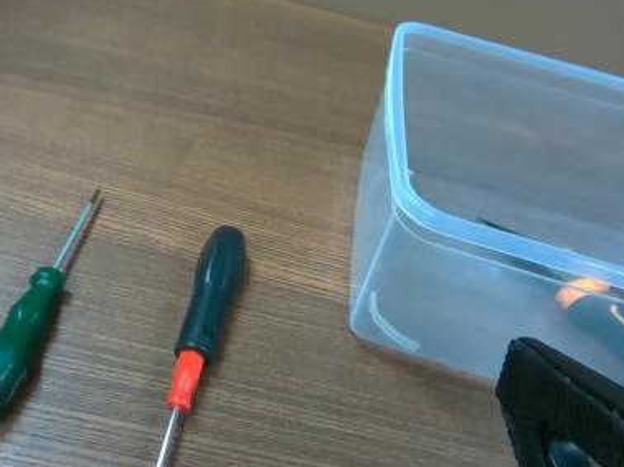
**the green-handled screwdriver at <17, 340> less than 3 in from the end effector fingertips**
No.

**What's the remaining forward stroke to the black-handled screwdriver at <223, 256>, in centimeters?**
15.3 cm.

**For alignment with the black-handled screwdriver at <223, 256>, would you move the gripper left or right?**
Left.

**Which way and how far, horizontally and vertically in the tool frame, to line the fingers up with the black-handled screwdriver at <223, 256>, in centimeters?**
1.4 cm left, then 8.3 cm down.

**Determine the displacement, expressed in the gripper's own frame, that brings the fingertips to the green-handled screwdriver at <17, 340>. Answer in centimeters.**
9.6 cm left, then 8.6 cm down, then 9.6 cm forward.

